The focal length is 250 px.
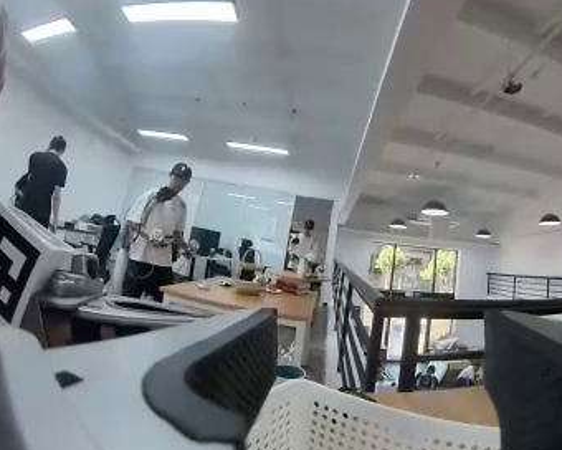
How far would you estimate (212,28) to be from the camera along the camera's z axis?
2954 mm

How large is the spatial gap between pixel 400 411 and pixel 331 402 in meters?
0.102

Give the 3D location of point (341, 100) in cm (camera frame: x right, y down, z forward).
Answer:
(90.3, -208.3, 381.5)

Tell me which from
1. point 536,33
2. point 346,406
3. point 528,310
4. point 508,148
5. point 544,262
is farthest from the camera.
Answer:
point 544,262

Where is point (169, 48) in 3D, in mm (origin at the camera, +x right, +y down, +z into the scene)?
(-1955, -2625, 3559)

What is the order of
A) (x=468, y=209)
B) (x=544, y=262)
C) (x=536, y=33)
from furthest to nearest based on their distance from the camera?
(x=468, y=209), (x=544, y=262), (x=536, y=33)

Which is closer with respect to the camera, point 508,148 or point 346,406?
point 346,406

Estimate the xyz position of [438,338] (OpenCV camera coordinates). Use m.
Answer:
(5.150, 4.207, 7.317)

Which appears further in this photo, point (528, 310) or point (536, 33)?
point (536, 33)

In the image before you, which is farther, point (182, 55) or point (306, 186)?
point (306, 186)

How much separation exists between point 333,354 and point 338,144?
4.389 m

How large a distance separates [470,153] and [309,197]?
362.8cm

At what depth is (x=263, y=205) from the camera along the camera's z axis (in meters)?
5.936

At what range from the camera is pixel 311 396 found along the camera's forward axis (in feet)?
1.170

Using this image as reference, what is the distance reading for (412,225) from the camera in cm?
678.8

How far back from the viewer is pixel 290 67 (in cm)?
336.7

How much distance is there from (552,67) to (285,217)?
18.286 ft

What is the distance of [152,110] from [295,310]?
20.798 feet

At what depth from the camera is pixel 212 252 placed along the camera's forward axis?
533.9cm

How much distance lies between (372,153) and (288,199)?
374.1 centimetres

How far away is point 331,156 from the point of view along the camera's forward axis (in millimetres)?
5618

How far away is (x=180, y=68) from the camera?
4058mm

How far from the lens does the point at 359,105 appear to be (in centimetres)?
377.9
